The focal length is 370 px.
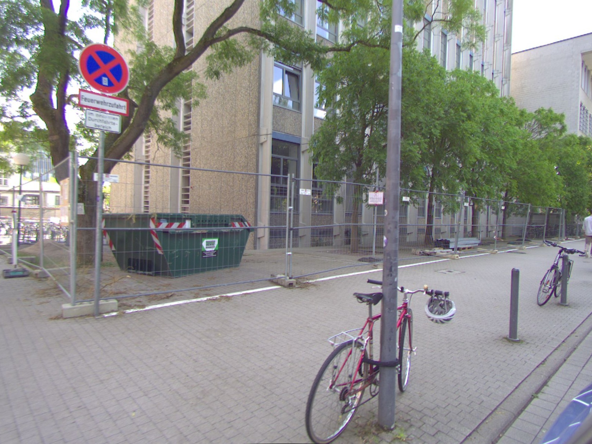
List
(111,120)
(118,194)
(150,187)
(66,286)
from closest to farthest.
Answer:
(111,120), (66,286), (150,187), (118,194)

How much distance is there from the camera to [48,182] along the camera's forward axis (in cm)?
6495

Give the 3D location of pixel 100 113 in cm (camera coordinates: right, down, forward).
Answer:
(-244, -130, 452)

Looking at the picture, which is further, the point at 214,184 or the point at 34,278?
the point at 214,184

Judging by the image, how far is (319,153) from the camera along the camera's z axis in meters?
12.0

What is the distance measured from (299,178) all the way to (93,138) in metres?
12.5

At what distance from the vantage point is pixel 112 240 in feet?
24.2

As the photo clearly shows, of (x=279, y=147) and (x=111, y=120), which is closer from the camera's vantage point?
(x=111, y=120)

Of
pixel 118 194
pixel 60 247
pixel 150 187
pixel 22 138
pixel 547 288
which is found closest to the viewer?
pixel 547 288

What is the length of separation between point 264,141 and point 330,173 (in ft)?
18.9

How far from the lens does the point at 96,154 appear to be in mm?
11604

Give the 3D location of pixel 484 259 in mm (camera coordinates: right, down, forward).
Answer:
(5892, 1137, 11628)

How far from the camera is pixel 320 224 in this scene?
64.9 ft

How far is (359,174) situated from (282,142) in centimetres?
670

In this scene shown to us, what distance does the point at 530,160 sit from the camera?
18.0 meters

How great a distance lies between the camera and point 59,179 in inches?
373

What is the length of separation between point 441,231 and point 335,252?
2022 cm

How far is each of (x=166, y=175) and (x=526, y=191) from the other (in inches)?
808

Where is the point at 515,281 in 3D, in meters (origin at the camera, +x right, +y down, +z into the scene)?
(4.86, 1.27, 8.22)

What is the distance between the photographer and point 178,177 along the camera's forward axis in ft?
71.9

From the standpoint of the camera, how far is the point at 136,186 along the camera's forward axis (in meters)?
26.0

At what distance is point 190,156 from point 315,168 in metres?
10.8

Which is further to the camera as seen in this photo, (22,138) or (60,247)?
(22,138)
